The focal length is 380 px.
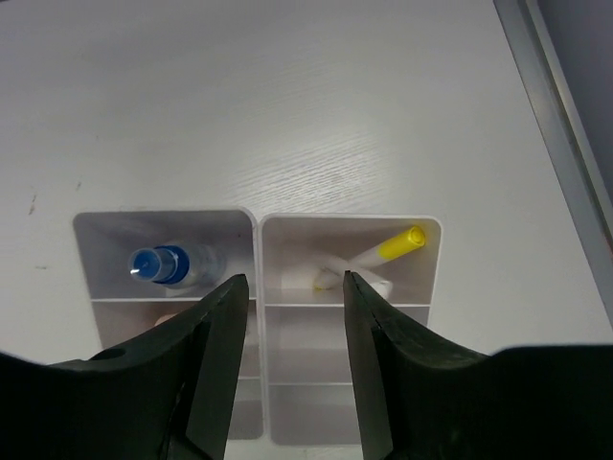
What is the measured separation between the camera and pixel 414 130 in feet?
1.087

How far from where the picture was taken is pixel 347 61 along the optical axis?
0.334 metres

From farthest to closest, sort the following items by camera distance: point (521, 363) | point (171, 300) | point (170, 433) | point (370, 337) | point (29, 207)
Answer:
point (29, 207)
point (171, 300)
point (370, 337)
point (170, 433)
point (521, 363)

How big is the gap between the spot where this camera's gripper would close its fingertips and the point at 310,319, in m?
0.172

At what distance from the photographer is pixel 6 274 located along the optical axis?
316mm

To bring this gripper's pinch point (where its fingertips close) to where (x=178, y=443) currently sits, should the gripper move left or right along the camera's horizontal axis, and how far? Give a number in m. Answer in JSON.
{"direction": "left", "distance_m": 0.020}

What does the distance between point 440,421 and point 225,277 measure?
278 mm

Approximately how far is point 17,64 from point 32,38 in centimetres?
2.6

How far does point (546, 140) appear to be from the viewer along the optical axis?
1.112 feet

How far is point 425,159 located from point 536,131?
4.09 inches

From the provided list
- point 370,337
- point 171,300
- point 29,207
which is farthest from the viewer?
point 29,207

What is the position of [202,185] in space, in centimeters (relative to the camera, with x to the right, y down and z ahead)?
(-9.1, -4.0, 32.4)

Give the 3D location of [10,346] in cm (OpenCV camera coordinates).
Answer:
(-24.8, 9.5, 31.1)

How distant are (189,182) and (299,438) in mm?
217

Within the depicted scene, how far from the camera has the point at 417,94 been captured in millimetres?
334

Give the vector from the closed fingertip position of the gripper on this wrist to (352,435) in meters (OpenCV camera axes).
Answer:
(0.035, 0.115, 0.100)

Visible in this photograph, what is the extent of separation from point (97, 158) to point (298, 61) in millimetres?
194

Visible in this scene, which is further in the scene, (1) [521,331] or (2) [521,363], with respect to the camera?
(1) [521,331]

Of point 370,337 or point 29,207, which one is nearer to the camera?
point 370,337

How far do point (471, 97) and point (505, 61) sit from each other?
1.81 inches

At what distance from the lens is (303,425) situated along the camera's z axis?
0.252 metres

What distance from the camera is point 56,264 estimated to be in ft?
1.040

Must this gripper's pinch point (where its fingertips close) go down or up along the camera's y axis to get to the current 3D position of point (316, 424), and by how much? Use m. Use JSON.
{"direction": "down", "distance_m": 0.109}

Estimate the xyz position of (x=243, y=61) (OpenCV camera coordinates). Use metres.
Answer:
(-0.057, -0.151, 0.333)

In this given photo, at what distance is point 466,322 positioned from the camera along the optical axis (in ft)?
1.051

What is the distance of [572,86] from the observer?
0.349 metres

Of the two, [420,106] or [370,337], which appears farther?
[420,106]
